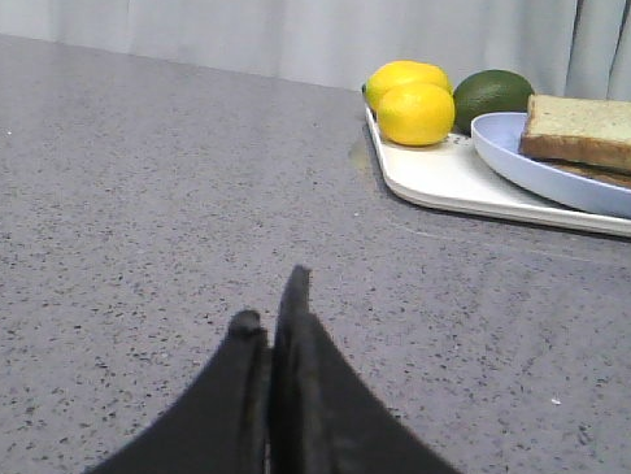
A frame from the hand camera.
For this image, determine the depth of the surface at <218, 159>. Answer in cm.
47.0 cm
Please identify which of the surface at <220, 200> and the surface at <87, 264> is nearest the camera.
the surface at <87, 264>
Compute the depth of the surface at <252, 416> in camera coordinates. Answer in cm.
8.8 cm
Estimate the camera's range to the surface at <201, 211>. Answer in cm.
38.2 cm
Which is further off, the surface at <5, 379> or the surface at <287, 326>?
the surface at <5, 379>
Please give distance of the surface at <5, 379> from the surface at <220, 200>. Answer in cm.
19.7 cm
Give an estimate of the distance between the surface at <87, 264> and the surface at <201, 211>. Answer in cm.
9.2 cm
